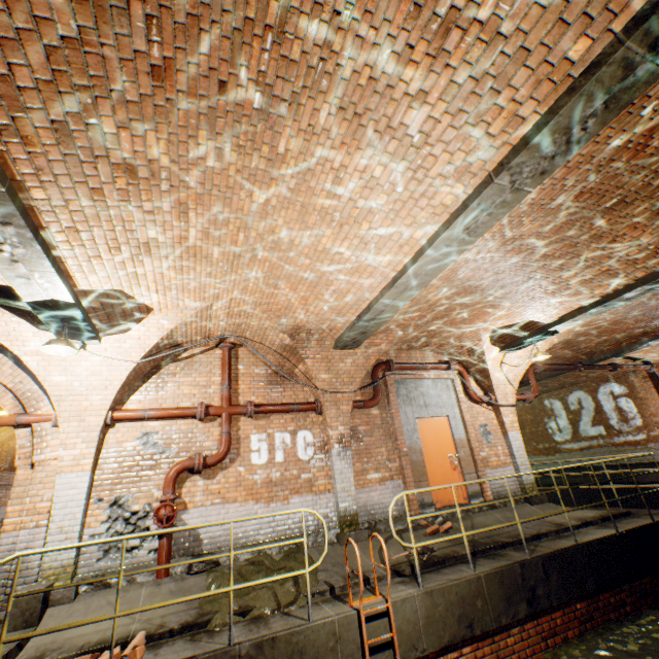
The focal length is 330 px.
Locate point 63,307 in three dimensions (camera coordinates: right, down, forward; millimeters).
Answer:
(-3761, -313, 4656)

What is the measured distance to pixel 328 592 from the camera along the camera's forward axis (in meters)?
5.17

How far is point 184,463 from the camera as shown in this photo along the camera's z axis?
6.31m

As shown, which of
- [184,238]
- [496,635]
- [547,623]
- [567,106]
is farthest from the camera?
[547,623]

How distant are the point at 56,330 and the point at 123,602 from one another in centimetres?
433

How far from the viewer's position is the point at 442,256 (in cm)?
461

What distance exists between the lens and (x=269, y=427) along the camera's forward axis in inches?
289

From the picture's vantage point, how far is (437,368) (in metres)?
9.52

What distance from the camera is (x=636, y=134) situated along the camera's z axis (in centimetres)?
354

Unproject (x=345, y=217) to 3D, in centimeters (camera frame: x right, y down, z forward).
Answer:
(21, -144, 424)

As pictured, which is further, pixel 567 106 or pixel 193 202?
pixel 193 202

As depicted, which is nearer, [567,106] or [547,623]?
[567,106]

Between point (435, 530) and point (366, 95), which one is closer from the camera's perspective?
point (366, 95)

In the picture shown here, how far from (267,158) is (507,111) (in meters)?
2.31

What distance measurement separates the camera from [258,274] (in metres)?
5.30

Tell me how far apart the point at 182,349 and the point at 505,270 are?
6.41 m

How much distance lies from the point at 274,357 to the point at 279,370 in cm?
76

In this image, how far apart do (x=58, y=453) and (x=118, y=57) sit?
6.24 m

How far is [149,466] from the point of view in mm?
6266

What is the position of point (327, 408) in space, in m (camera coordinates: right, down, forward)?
(-0.04, 1.83, 7.66)

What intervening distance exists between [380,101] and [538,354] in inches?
300

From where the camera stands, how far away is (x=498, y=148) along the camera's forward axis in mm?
3285

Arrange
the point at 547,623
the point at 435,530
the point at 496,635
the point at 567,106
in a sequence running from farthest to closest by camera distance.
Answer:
the point at 435,530, the point at 547,623, the point at 496,635, the point at 567,106
